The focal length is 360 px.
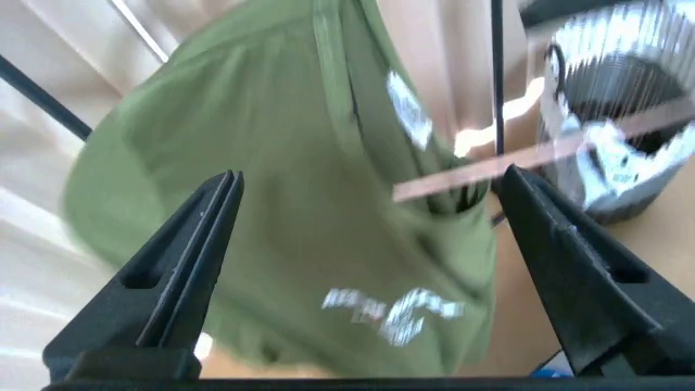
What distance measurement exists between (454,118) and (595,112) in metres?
0.453

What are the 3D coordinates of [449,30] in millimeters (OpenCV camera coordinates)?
(300, -466, 1012)

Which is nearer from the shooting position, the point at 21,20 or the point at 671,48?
the point at 21,20

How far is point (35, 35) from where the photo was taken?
61.9 centimetres

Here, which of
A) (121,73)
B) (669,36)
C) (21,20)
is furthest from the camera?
(669,36)

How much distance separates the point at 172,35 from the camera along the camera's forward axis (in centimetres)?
69.2

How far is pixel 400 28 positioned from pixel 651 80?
0.748 meters

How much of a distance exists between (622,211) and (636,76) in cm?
41.9

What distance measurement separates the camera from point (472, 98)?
1.273 m

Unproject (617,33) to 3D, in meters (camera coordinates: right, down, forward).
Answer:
(0.782, -0.460, 1.013)

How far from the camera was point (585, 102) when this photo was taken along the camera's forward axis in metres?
1.176

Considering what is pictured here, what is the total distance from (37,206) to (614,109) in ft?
5.316

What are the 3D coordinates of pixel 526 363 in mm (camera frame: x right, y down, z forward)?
(495, 458, 958)

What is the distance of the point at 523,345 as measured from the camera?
3.225 ft

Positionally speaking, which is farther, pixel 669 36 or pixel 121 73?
pixel 669 36

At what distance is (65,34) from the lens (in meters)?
0.642

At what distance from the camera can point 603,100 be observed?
1158 mm

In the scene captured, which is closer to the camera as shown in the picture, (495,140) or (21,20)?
(21,20)

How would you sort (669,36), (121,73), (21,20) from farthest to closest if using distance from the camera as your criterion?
(669,36) → (121,73) → (21,20)

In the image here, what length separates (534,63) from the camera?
4.282 feet

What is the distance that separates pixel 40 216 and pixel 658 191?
1510 mm

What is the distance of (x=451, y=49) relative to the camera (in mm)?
1066

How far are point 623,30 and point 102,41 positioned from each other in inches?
51.09
